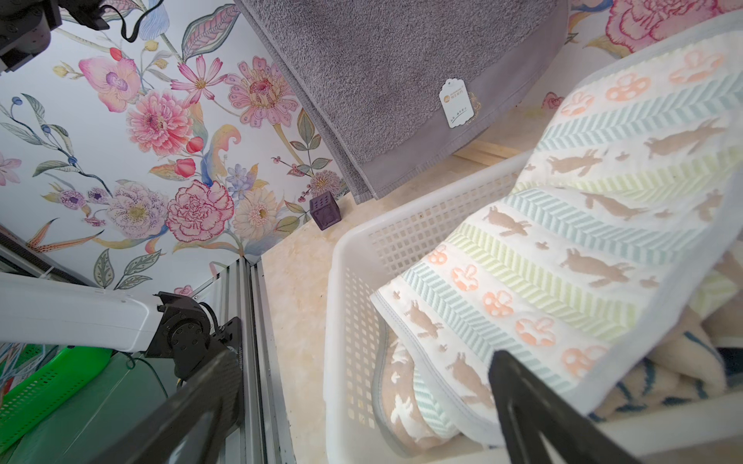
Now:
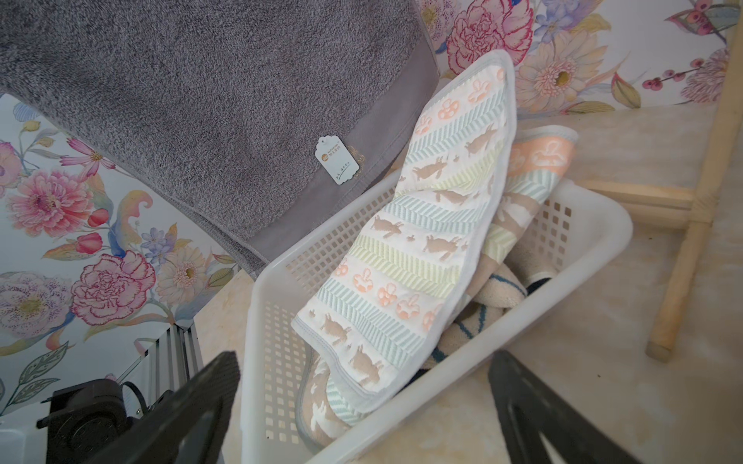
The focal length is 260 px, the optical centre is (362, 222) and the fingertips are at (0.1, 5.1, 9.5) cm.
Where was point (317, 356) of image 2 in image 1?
[394, 340]
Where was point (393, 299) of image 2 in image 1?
[507, 311]
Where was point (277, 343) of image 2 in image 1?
[355, 315]
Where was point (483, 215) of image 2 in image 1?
[689, 247]
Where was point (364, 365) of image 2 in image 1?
[470, 380]
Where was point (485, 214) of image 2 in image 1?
[698, 248]
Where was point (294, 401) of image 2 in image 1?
[370, 381]
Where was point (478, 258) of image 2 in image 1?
[682, 308]
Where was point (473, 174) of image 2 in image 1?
[651, 182]
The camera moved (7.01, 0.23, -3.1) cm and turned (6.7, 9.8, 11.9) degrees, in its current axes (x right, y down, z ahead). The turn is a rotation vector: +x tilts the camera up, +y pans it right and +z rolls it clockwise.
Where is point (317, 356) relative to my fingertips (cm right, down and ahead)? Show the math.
Match in image 1: (394, 340)
Lens distortion: small
Corrected for the turn = (394, 340) rotated by (-6.7, -9.8, -11.9) degrees = (378, 371)
Disparity in x = 378 - 317 = 61 px
Pixels from centre = 378 - 362 = 16 px
Depth = (focal length · move right - pixels from centre · move ahead) / disparity = (260 · 7.01 - 16 · (-3.1)) / 61 = (1822.6 - (-49.6)) / 61 = 1872.2 / 61 = 30.7 cm
Right of the camera ≈ -5.4 cm
Down from the camera ≈ 14.8 cm
From the fingertips = (right, down, depth) - fingertips = (-5.4, 14.8, 30.7) - (0.1, 5.1, 9.5) = (-5.5, 9.7, 21.2) cm
Between the fingers? no
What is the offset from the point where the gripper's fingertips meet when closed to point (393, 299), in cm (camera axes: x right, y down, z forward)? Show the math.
Match in image 1: (507, 311)
Lens distortion: small
Corrected for the turn = (507, 311) rotated by (-6.7, -9.8, -11.9) degrees = (475, 311)
Disparity in x = 475 - 393 = 82 px
Pixels from centre = 475 - 362 = 113 px
Depth = (focal length · move right - pixels from centre · move ahead) / disparity = (260 · 7.01 - 113 · (-3.1)) / 82 = (1822.6 - (-350.3)) / 82 = 2172.9 / 82 = 26.5 cm
Right of the camera ≈ 3.1 cm
Down from the camera ≈ 7.3 cm
From the fingertips = (right, down, depth) - fingertips = (3.1, 7.3, 26.5) - (0.1, 5.1, 9.5) = (3.0, 2.2, 17.0) cm
Between the fingers? no
